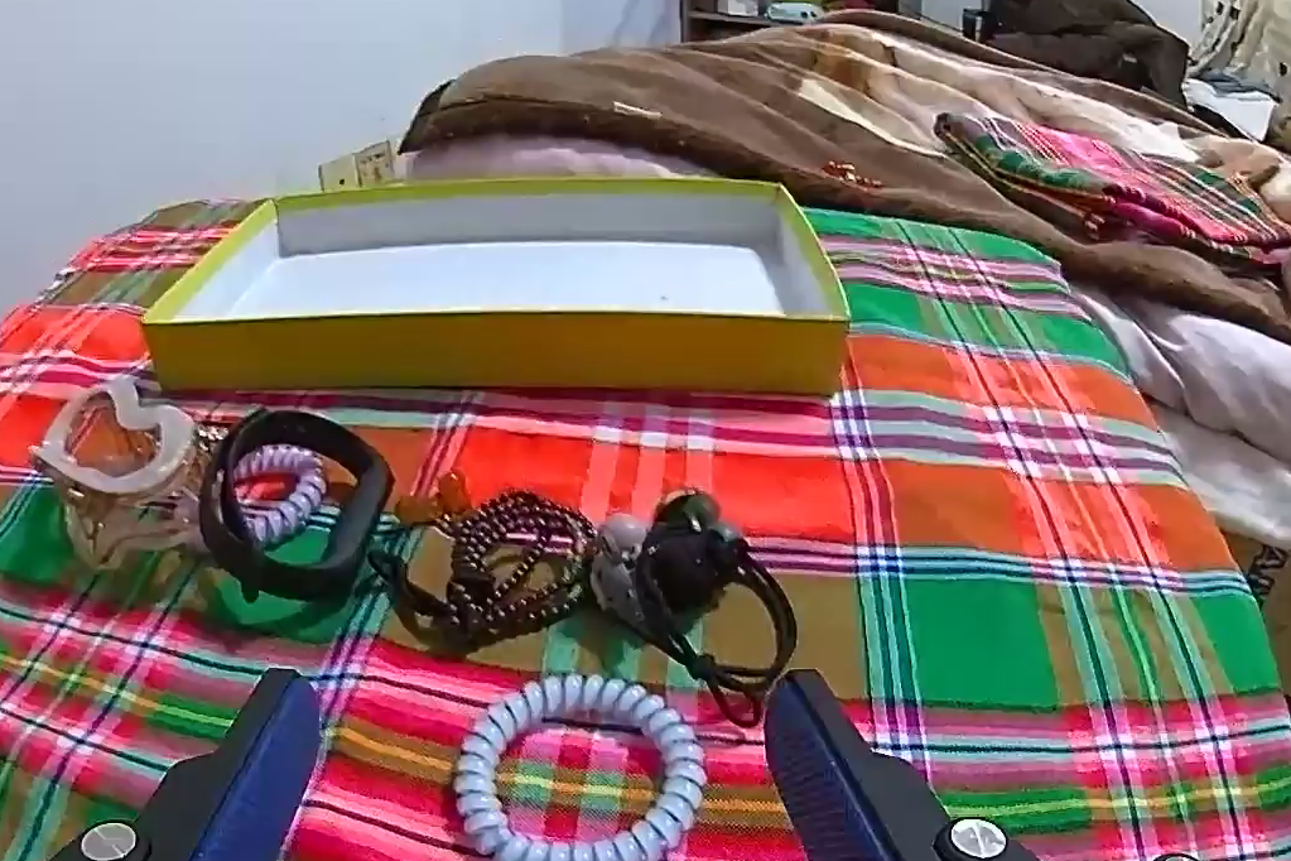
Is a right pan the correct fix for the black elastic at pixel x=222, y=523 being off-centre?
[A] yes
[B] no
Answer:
B
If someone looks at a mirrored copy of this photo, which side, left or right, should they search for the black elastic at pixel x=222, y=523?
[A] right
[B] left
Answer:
A
